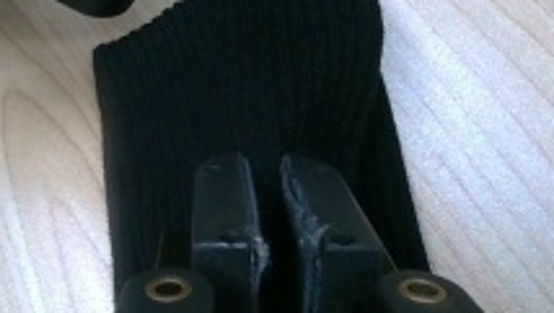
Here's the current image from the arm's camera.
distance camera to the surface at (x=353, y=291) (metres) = 0.076
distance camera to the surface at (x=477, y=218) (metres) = 0.135
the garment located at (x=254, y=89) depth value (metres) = 0.113
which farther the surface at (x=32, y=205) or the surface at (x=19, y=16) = surface at (x=19, y=16)
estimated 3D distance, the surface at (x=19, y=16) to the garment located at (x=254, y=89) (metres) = 0.098
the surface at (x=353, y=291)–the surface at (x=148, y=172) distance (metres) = 0.060
